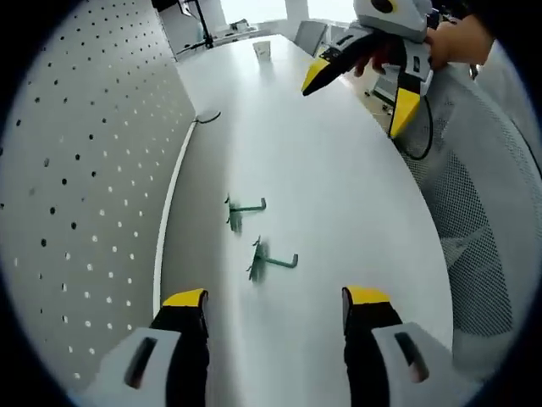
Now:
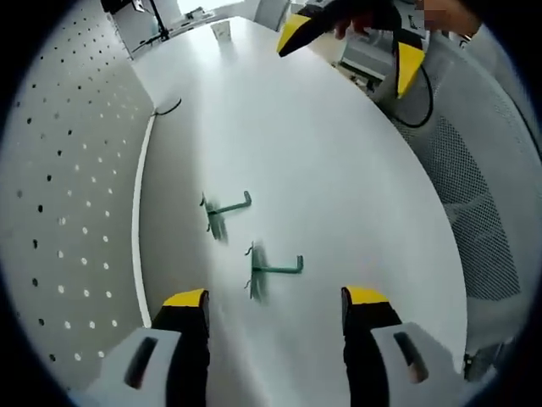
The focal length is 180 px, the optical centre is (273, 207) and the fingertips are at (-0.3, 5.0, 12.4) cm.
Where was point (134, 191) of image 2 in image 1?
[167, 191]
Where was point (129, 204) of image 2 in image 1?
[161, 204]
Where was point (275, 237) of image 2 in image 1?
[280, 237]
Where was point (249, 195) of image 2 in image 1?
[265, 201]
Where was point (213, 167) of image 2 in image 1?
[240, 174]
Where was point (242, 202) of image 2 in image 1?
[258, 206]
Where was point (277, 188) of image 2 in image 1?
[288, 199]
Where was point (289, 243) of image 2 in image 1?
[290, 243]
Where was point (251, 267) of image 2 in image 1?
[254, 255]
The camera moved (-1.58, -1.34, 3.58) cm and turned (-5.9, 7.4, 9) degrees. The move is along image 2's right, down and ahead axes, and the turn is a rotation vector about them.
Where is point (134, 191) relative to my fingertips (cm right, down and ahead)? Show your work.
In image 1: (167, 191)
Lens distortion: too large to triangulate
Depth ≈ 17.4 cm
Right of the camera ≈ -17.5 cm
Down from the camera ≈ -2.0 cm
Offset = (right, down, depth) - fingertips = (-17.5, -2.0, 17.4) - (-0.3, 5.0, 12.4) = (-17.2, -7.0, 5.0) cm
If I closed now, would that point be between the fingertips? no
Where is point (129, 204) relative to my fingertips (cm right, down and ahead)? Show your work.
In image 1: (161, 204)
Lens distortion: too large to triangulate
Depth ≈ 16.0 cm
Right of the camera ≈ -16.8 cm
Down from the camera ≈ -0.3 cm
Offset = (right, down, depth) - fingertips = (-16.8, -0.3, 16.0) - (-0.3, 5.0, 12.4) = (-16.5, -5.3, 3.6) cm
If I closed now, would that point be between the fingertips? no
